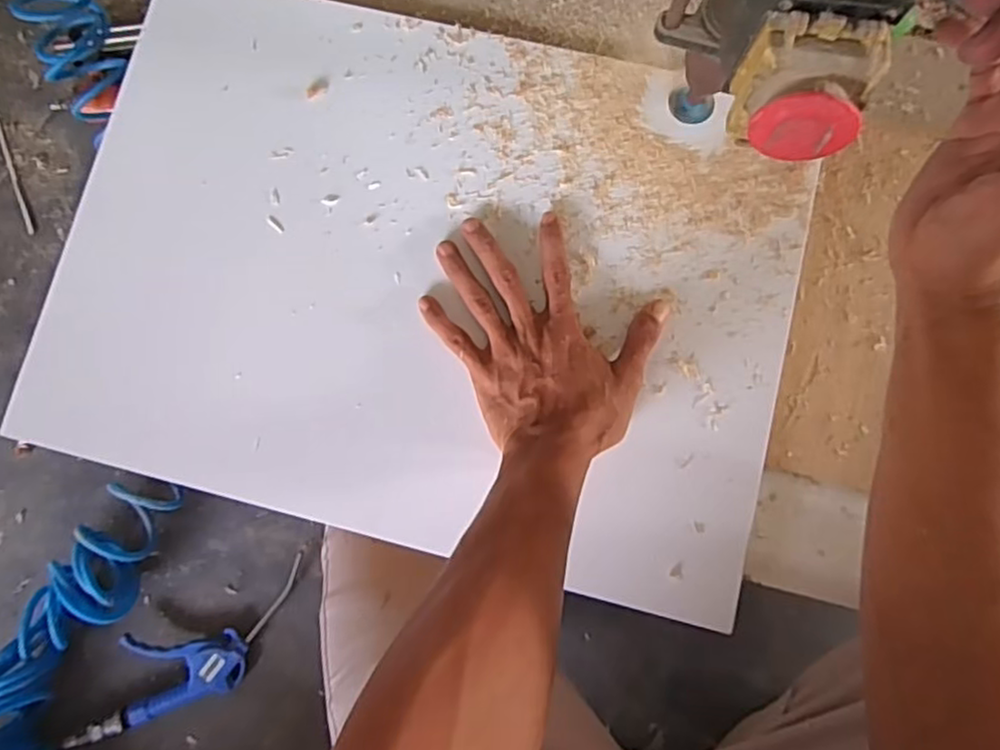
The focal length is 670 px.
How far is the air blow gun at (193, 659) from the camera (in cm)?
71.2
